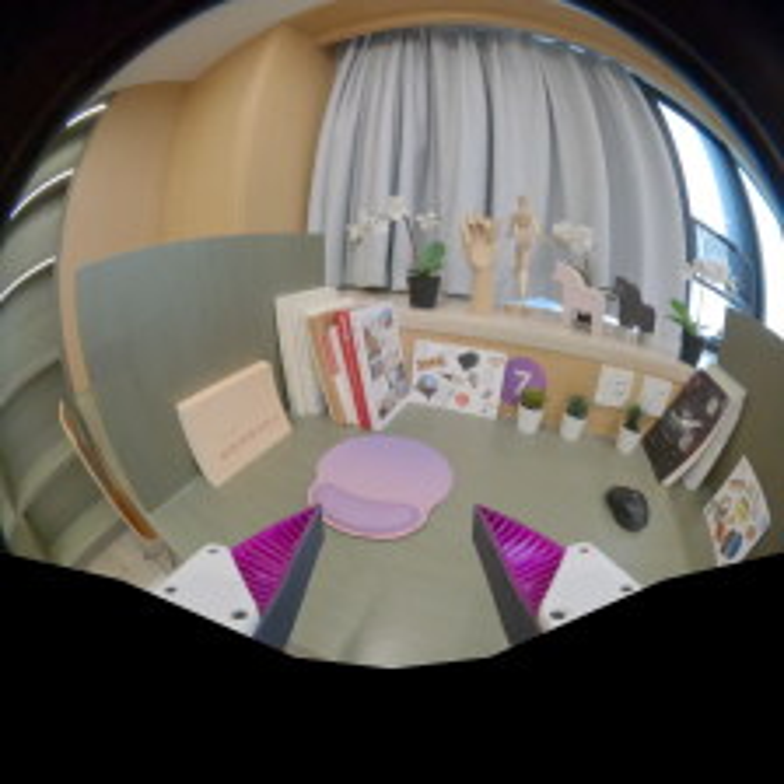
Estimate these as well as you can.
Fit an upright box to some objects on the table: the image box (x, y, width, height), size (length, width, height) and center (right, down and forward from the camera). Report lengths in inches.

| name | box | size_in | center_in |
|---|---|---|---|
| purple mouse pad | [308, 434, 144, 105] | [8.9, 8.2, 0.7] | [-1.0, 5.6, 19.1] |

